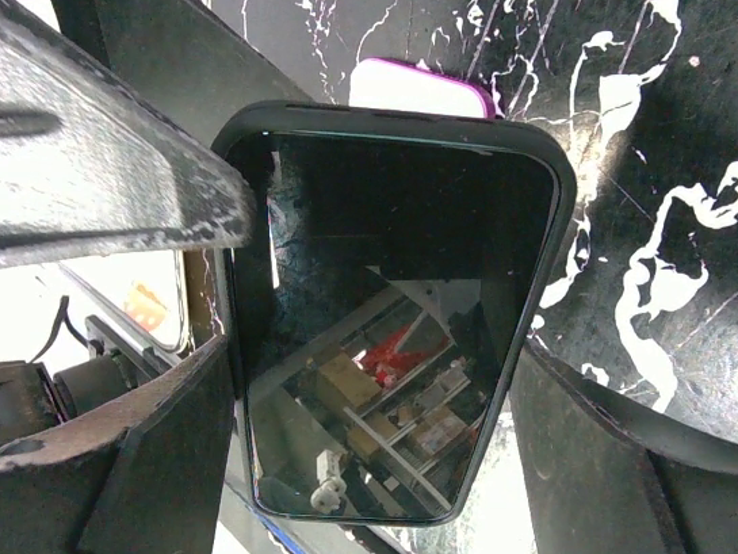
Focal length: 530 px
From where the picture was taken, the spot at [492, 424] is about 0.137 metres away.
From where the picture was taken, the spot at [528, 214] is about 0.105 metres away.
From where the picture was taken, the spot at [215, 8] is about 0.297 metres away.
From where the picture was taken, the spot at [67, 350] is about 0.612 metres away.
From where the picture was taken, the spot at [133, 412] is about 0.090 metres away.
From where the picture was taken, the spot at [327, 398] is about 0.134 metres away.
